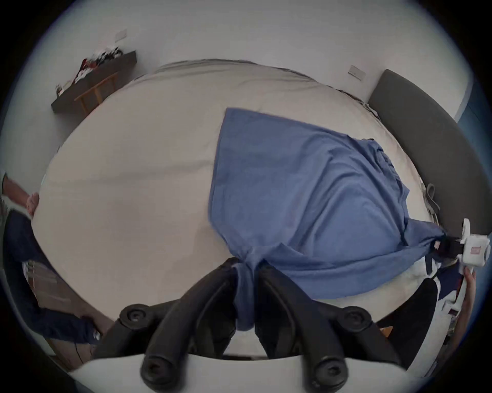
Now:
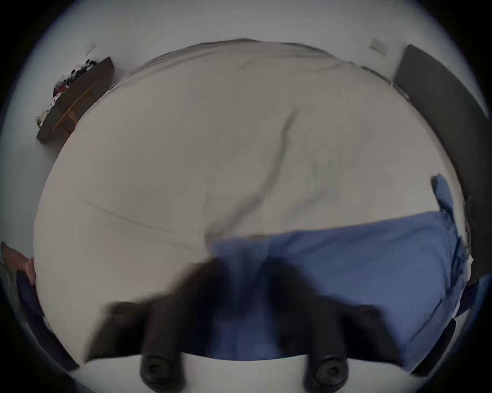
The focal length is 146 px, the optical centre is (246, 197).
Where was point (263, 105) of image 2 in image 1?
[246, 105]
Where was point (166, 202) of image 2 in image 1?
[201, 130]
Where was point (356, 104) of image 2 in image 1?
[305, 108]
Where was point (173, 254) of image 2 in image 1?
[202, 144]
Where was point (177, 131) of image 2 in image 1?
[205, 110]
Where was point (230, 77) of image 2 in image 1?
[231, 90]
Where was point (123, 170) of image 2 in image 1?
[174, 121]
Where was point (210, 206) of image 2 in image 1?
[220, 132]
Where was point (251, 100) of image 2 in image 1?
[241, 103]
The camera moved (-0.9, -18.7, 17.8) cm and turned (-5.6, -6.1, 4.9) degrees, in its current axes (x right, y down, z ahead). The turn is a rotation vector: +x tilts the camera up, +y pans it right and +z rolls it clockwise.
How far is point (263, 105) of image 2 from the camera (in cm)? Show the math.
Same point in image 1: (246, 105)
Lens distortion: too large to triangulate
Estimated depth ≈ 19.4 cm
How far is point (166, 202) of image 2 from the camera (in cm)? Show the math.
Same point in image 1: (201, 130)
Lens distortion: too large to triangulate
Estimated depth ≈ 13.2 cm
